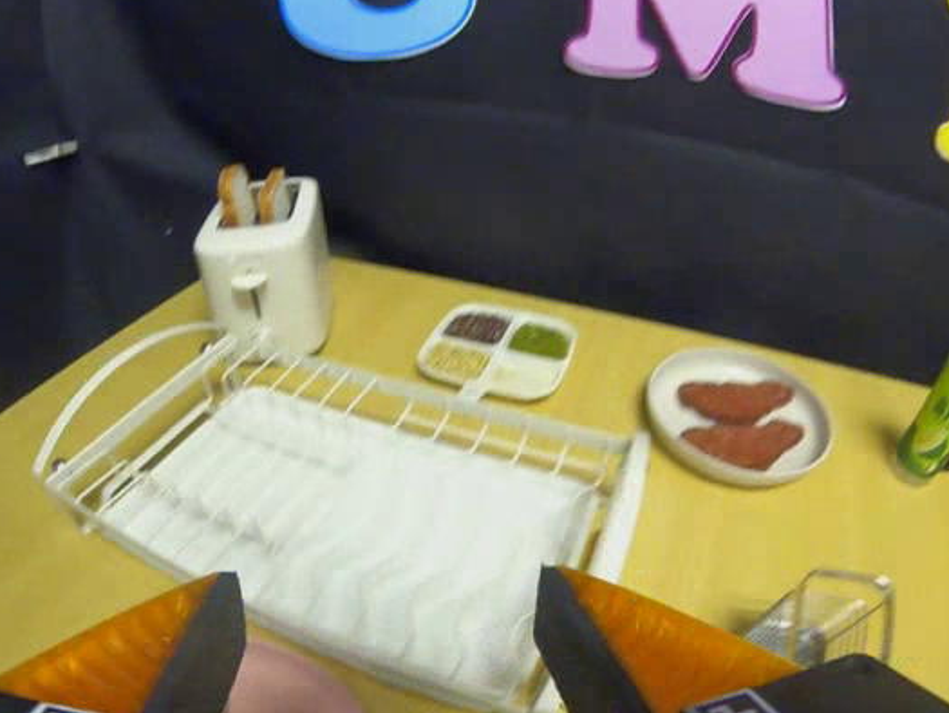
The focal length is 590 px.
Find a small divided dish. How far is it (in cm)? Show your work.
Position in the image: (499, 351)
Endpoints: (429, 339), (567, 367)
Size in pixels = √((567 - 429)² + (367 - 339)²) = 141 px
Physical size ≈ 15.5 cm
Depth = focal length × physical size / size in pixels = 590 × 15.5 / 141 = 64.9 cm
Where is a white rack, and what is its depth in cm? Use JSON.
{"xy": [340, 489], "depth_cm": 47.2}
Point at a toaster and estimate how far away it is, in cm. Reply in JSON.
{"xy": [264, 261], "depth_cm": 56.2}
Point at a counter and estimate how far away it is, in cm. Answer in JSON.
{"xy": [846, 523], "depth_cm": 38.8}
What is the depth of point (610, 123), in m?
0.626
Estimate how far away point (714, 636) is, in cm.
9.5
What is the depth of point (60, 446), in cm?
56.1
